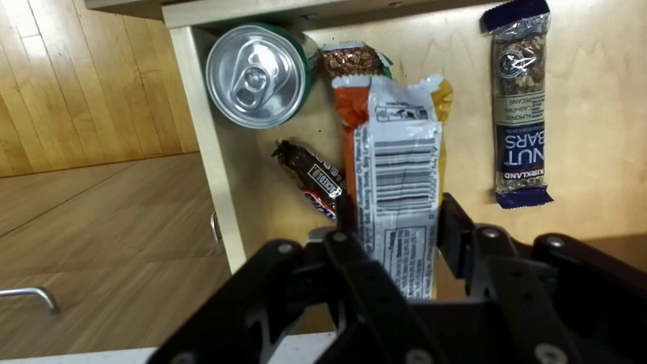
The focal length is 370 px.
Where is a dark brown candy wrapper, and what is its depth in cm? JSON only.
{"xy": [317, 177], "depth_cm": 29.7}
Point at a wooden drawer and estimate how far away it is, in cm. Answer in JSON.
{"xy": [427, 36], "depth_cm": 28.4}
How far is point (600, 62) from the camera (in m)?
0.285
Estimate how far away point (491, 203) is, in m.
0.326
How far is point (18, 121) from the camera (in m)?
1.057
